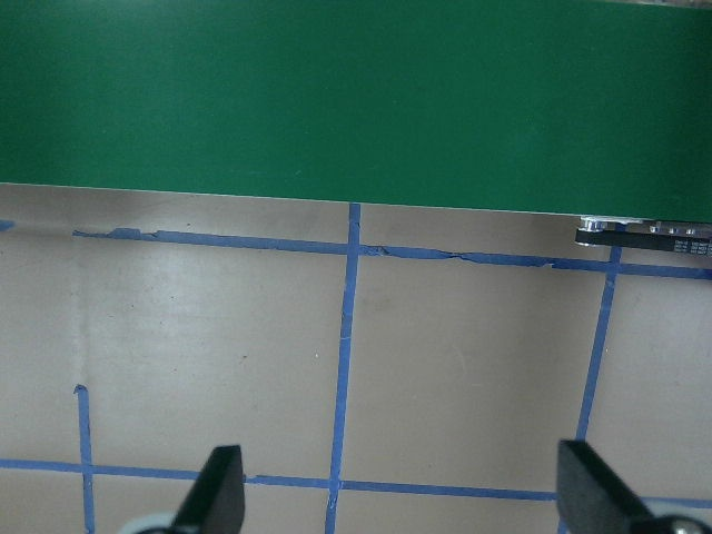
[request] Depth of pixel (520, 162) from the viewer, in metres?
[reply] Approx. 0.380 metres
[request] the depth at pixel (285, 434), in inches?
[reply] Approx. 20.0 inches
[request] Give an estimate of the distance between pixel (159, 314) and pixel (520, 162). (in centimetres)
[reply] Approx. 34.1 centimetres
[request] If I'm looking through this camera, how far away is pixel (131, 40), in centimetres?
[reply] Approx. 36.1 centimetres
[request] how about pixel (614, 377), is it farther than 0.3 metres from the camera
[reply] Yes
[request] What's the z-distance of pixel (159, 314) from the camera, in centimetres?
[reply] Approx. 47.9 centimetres
